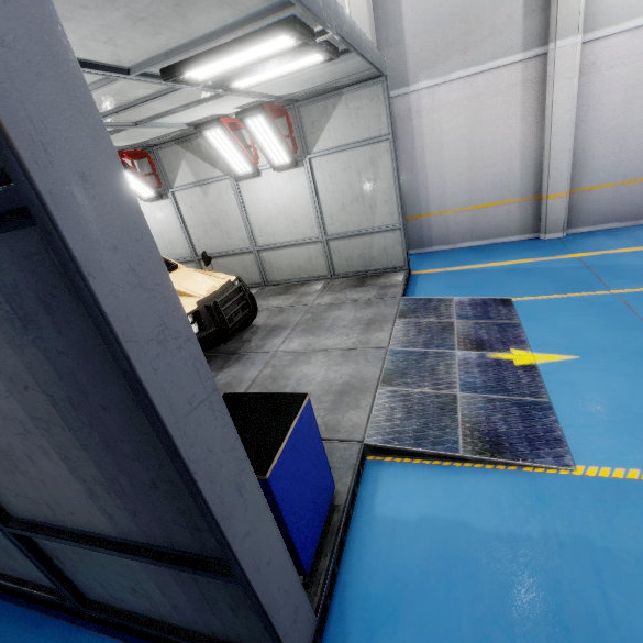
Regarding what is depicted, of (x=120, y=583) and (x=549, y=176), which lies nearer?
(x=120, y=583)

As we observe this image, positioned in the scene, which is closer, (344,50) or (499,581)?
(499,581)

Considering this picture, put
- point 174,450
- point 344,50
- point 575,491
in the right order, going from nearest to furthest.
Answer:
point 174,450 < point 575,491 < point 344,50

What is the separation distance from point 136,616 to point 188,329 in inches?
106

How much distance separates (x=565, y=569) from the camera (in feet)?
8.29

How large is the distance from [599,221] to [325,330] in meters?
7.58

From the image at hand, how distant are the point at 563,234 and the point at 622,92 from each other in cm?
301

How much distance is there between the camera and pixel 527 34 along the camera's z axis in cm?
754

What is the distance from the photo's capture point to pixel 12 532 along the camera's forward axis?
2421 millimetres

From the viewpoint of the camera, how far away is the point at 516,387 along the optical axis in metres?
4.30

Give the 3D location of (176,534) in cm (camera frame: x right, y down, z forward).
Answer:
(-76, 111, 182)

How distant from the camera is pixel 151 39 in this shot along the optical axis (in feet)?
10.2

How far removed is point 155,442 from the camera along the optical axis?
1471 millimetres

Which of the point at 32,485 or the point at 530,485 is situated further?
the point at 530,485

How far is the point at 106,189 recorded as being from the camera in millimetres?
1167

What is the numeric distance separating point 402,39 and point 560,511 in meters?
9.68

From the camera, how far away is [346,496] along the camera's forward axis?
3.27 metres

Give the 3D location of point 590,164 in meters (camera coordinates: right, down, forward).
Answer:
(6.30, -3.66, 8.19)

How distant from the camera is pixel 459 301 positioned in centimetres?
665

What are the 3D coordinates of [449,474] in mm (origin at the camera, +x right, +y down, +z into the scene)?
(1279, 1534, 3469)

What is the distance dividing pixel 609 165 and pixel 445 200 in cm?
361

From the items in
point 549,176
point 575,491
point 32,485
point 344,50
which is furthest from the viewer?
point 549,176

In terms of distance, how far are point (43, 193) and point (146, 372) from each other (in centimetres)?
61
